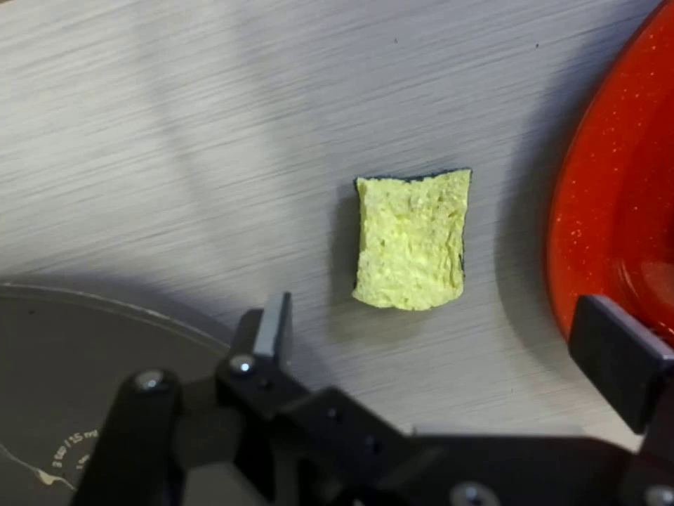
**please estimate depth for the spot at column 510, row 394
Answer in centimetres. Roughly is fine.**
I'd say 31 cm.

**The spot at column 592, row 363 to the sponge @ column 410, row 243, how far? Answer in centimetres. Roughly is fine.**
It's about 11 cm.

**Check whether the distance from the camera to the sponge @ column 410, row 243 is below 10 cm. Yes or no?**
No.

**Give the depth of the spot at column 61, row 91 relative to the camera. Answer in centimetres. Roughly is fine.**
Roughly 22 cm from the viewpoint.

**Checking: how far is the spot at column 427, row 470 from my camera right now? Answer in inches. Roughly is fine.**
3 in or so.

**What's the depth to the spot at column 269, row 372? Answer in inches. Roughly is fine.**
5 in from the camera.

